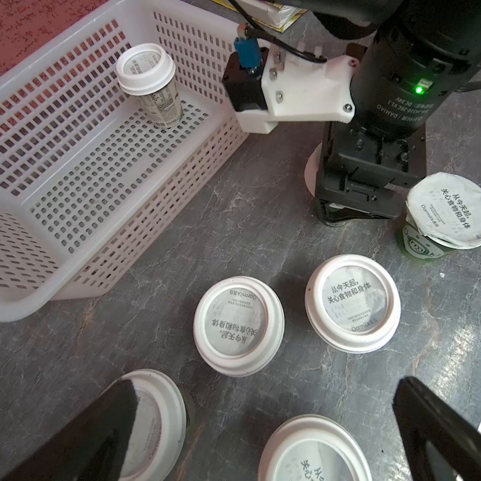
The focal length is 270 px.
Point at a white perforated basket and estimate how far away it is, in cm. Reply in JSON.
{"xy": [42, 186], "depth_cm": 37.0}
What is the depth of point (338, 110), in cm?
18.1
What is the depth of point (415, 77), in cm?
14.3
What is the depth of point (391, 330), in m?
0.201
